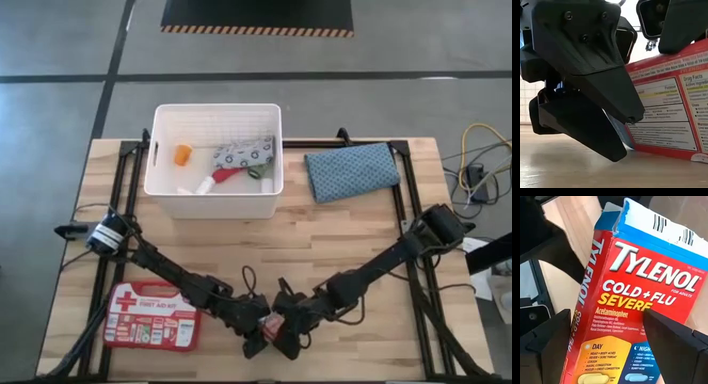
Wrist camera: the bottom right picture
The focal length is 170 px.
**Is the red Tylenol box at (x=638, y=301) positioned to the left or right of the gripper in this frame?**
right

